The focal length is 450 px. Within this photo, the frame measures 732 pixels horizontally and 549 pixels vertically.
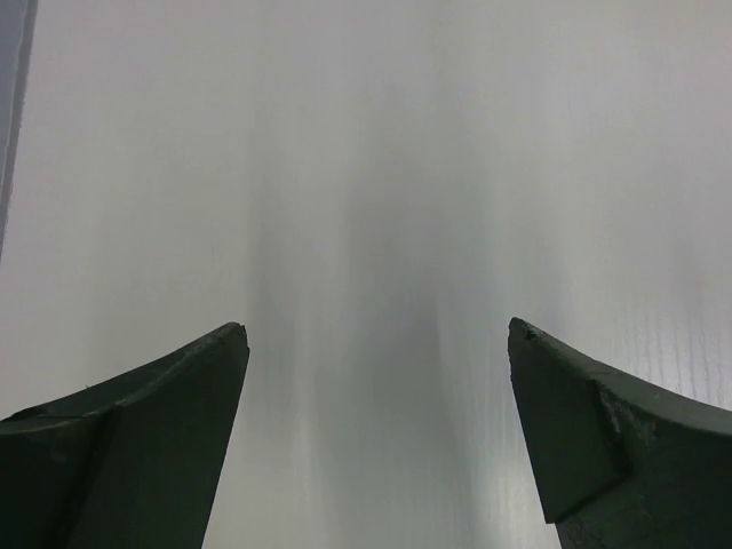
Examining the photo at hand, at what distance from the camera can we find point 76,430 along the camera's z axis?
66mm

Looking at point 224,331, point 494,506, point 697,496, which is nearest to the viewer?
point 697,496

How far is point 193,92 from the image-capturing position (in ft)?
0.83

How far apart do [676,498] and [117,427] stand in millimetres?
89

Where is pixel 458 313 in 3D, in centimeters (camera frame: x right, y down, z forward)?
(4.0, 1.8, 20.6)

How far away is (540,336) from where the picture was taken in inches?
4.84

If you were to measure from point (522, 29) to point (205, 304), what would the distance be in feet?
0.70

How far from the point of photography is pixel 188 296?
9.06 inches

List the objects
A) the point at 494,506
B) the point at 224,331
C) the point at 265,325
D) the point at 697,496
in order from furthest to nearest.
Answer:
the point at 265,325 → the point at 494,506 → the point at 224,331 → the point at 697,496

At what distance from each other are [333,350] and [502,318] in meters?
0.08

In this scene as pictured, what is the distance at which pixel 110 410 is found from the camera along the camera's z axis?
76 mm

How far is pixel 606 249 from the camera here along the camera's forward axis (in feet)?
0.65

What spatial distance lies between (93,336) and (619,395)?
0.811 ft

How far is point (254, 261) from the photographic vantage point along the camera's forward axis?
0.746ft

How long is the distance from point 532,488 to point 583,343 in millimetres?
66

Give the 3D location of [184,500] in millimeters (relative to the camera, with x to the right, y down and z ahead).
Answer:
(-43, 52, 102)

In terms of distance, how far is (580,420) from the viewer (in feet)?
0.31

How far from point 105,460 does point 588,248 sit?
0.642ft

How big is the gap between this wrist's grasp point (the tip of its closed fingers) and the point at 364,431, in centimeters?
7.6

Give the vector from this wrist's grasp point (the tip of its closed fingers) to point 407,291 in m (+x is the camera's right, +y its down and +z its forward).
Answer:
(0.016, -0.012, 0.062)

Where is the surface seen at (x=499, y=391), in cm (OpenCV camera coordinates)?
(5.6, 5.1, 19.7)

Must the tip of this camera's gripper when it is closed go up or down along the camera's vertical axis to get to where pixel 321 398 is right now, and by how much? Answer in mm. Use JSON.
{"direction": "down", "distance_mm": 39}

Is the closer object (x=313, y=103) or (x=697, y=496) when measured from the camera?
(x=697, y=496)

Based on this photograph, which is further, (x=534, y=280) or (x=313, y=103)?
(x=313, y=103)

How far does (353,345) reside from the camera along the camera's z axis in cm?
21.1

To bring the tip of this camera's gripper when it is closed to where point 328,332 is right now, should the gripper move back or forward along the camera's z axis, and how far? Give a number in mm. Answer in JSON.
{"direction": "forward", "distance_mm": 65}

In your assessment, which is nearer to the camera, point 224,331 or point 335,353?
point 224,331
